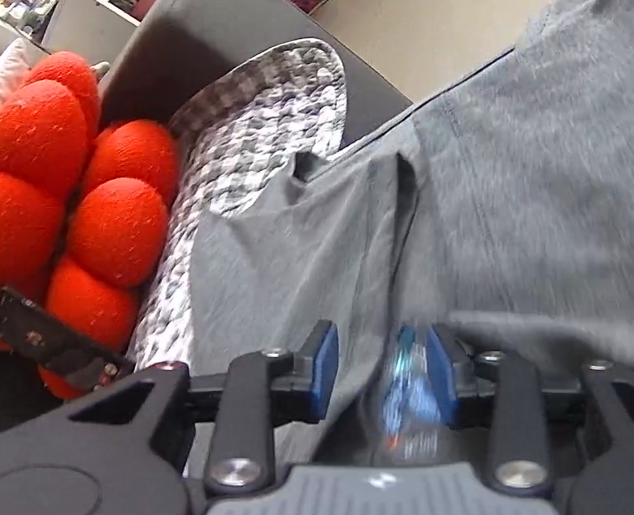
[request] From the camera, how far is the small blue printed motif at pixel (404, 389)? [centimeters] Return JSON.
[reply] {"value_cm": 16.4}
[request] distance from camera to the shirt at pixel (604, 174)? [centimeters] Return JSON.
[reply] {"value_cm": 12.9}
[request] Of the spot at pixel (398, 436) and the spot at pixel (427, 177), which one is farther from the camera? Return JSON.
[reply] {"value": "spot at pixel (427, 177)"}
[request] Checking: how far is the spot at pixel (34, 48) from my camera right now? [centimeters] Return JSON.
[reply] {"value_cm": 100.9}
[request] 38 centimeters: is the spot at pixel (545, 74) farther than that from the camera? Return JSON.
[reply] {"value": false}
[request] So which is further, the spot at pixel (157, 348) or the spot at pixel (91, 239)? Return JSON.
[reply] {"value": "spot at pixel (91, 239)"}
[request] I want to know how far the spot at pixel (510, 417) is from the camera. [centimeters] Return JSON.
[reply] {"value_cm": 7.0}
